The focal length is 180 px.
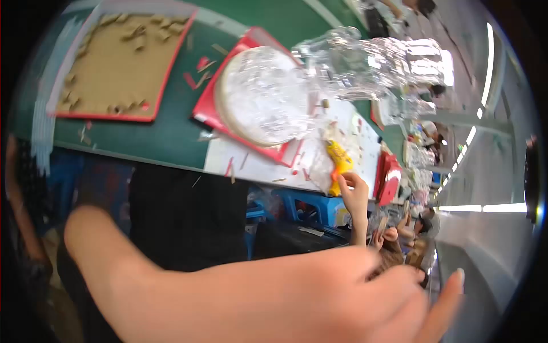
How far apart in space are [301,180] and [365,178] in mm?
438

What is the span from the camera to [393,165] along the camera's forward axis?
823 millimetres

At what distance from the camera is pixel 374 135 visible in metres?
0.74

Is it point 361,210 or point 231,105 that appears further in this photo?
point 361,210

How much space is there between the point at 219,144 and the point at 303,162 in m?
0.23

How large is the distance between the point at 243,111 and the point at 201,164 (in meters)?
0.12

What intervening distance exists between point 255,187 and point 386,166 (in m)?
0.83

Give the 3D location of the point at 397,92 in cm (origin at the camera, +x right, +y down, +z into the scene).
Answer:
(64.6, -44.1, 63.7)

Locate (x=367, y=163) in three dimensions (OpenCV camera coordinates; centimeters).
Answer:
(43.8, -7.0, 71.3)

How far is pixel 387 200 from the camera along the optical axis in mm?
916

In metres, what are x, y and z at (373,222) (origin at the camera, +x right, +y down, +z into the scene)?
(0.722, 0.306, 1.059)

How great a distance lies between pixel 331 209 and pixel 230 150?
906 mm

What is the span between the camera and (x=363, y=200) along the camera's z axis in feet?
1.31

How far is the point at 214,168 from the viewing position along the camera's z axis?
1.037 ft

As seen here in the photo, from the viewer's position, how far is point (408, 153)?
1.26 meters

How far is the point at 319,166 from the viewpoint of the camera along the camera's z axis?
0.49 metres

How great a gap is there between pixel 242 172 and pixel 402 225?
2.35 metres

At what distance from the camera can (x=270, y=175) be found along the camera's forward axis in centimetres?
40.5

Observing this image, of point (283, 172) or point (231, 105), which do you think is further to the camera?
point (283, 172)

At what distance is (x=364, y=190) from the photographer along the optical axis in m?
0.40
